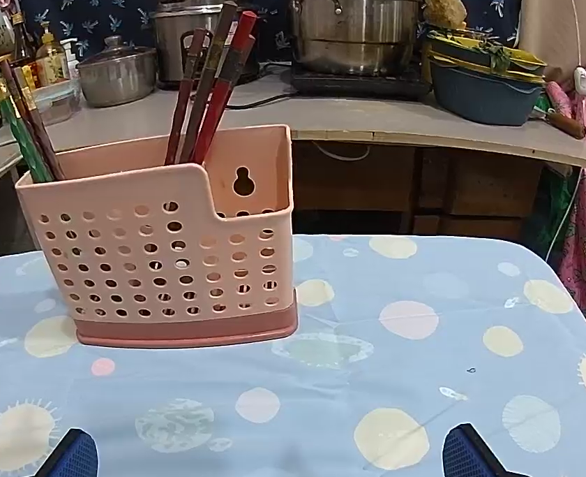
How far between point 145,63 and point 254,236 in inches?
30.91

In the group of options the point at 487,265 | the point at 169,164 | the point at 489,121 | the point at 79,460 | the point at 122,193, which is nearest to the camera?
the point at 79,460

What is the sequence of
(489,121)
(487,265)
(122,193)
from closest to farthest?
1. (122,193)
2. (487,265)
3. (489,121)

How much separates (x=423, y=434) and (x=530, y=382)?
102 mm

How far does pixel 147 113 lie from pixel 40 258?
44.2cm

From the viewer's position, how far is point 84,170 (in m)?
0.304

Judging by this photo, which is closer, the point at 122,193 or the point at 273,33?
the point at 122,193

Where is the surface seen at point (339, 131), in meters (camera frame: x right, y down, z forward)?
(0.072, -0.166, 0.655)

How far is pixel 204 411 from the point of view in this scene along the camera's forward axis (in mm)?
262

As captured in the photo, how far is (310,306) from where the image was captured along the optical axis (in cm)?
35.5

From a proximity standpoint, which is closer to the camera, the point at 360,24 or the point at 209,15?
the point at 360,24

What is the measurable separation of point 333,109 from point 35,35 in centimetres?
86.3

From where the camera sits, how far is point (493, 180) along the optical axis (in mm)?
798

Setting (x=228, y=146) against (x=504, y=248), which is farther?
(x=504, y=248)

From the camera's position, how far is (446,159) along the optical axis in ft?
2.600

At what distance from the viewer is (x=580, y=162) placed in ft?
2.143

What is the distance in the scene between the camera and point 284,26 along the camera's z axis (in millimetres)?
1124

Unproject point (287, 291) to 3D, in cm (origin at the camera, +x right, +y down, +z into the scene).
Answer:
(-0.4, 3.8, 31.1)

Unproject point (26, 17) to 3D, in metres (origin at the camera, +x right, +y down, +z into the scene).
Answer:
(-0.798, -0.735, 1.033)

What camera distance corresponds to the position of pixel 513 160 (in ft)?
2.528

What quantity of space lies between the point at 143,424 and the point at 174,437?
0.025 meters

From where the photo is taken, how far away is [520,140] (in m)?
0.686
